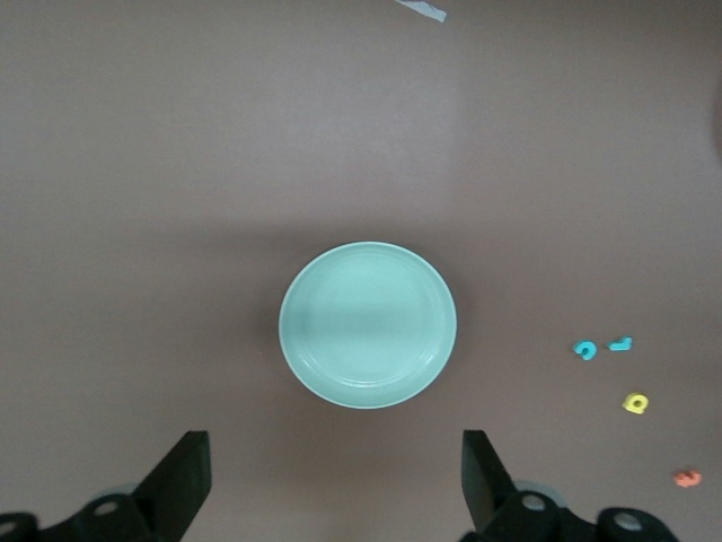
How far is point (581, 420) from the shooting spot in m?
0.56

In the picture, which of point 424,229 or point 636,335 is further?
point 636,335

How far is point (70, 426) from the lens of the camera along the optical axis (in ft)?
1.72

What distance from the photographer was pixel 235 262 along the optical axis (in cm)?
49.1

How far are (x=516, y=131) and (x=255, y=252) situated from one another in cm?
31.6

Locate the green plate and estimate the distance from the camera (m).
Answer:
(369, 324), 0.513 m

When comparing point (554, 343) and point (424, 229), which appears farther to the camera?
point (554, 343)

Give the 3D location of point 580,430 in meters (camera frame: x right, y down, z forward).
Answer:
(0.282, 0.202, 0.568)

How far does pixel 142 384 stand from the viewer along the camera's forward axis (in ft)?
1.70

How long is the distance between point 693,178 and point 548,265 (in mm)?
191

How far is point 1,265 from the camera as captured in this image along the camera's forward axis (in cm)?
47.6

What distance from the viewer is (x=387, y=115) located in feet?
1.52

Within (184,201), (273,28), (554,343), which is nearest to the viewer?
(273,28)

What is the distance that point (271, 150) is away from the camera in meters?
0.47

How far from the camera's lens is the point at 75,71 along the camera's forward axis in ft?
1.43

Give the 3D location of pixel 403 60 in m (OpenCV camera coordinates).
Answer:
(0.040, -0.224, 0.452)

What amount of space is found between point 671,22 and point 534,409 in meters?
0.46

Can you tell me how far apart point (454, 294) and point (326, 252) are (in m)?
0.16
